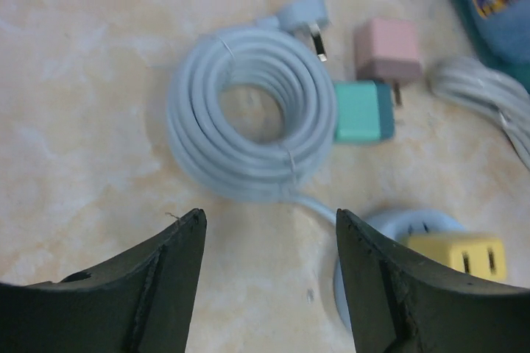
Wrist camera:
As the camera sees it, on which side, right or left, is the yellow plug at (x=470, y=251) free to be touched without a sideways swipe also catching the pink plug at (x=387, y=58)? -> Right
Which way, left or right in the image, would the yellow plug at (x=470, y=251) be shoved if the pink plug at (x=387, y=58) were pushed straight into it? -> Right
